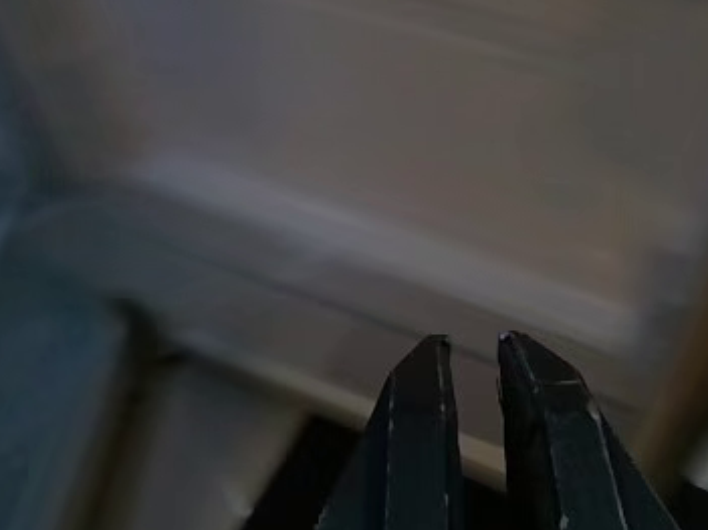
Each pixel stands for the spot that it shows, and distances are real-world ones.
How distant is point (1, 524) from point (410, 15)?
1.719 ft

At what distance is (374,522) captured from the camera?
72 mm

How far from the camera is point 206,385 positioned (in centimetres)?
84.2

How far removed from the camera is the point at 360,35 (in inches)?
17.02

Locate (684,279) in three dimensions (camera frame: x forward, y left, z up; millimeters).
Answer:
(420, -179, -8)

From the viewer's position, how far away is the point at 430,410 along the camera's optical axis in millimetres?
86

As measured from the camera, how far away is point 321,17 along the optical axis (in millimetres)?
435

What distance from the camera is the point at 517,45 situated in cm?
38.7

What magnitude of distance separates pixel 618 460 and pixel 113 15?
0.488 metres

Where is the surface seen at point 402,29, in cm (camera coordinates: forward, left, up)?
(41.5, -2.6, 12.1)

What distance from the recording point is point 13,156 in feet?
1.906

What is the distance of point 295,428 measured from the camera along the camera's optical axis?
0.811 meters

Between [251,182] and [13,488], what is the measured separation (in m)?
0.339

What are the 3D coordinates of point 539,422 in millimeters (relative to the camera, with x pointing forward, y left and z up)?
(81, -19, -16)

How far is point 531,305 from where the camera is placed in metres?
0.506
